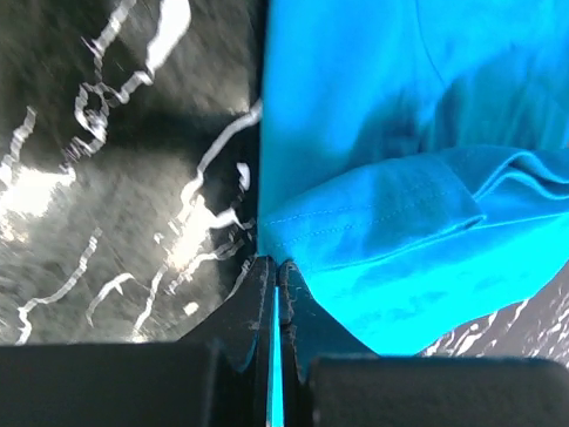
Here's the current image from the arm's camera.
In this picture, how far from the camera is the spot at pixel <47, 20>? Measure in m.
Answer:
I'd estimate 0.124 metres.
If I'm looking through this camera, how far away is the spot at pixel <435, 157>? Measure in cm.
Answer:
Its depth is about 17.9 centimetres.
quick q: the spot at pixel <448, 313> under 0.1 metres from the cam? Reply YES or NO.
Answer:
NO
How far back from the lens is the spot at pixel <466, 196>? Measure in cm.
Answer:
The spot at pixel <466, 196> sits about 16.4 centimetres away.
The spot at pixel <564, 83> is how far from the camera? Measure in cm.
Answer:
The spot at pixel <564, 83> sits about 24.1 centimetres away.
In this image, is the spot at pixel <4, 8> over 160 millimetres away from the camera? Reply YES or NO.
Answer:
NO
